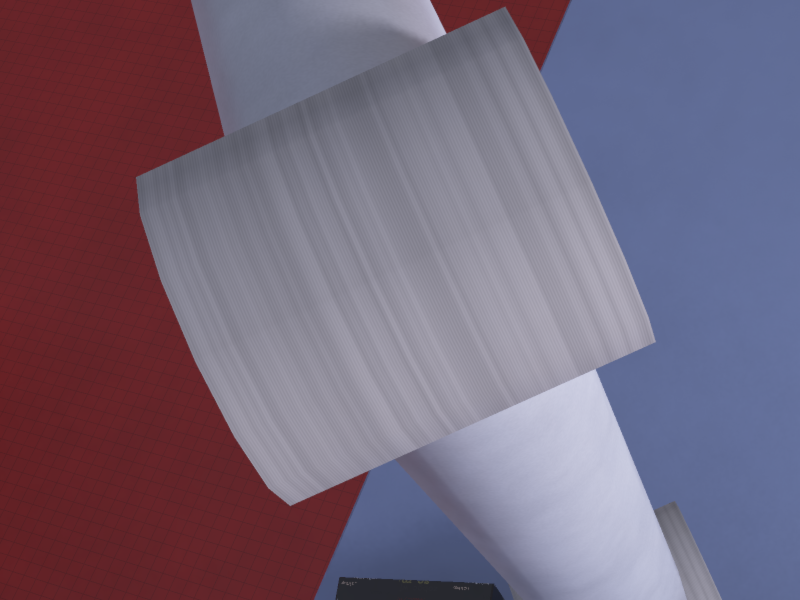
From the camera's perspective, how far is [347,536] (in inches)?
42.44

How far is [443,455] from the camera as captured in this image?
0.435 metres

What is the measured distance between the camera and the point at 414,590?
1020mm

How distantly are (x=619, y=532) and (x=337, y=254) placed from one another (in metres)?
0.249

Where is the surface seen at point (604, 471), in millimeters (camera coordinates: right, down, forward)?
(54, 45, 519)

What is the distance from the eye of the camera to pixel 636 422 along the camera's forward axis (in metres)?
1.063

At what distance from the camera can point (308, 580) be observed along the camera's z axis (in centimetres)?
206.8

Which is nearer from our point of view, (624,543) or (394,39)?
(394,39)

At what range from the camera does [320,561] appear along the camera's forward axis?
2.075 metres

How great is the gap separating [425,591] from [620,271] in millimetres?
678

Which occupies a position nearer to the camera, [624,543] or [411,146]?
[411,146]

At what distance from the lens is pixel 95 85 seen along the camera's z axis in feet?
8.213

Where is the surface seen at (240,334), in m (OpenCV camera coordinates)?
(-0.029, 0.006, 0.356)

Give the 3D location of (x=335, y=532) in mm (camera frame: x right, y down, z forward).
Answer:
(-68, 244, 2087)

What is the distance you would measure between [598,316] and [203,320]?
72mm

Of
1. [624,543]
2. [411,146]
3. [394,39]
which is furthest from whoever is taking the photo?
[624,543]

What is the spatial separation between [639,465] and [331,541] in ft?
3.495

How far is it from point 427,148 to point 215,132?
2.072m

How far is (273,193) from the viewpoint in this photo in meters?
0.362

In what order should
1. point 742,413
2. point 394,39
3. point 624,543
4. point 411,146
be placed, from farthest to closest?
point 742,413 > point 624,543 > point 394,39 > point 411,146

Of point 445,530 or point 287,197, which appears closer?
point 287,197

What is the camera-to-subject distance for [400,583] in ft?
3.360
